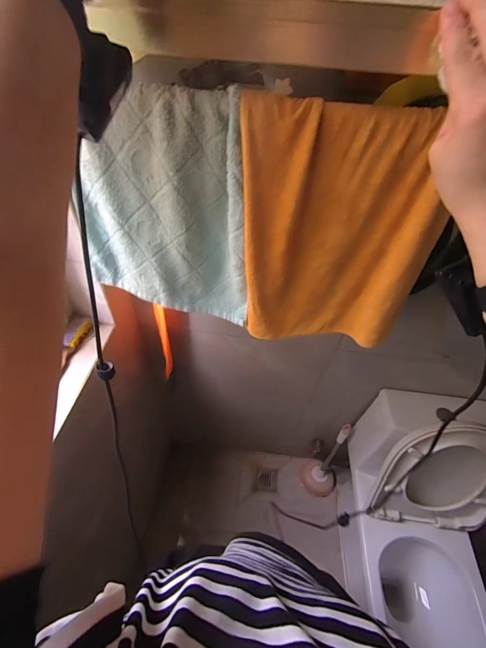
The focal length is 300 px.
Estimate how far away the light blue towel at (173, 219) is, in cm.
47.6
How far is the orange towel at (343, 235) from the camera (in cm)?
45.7
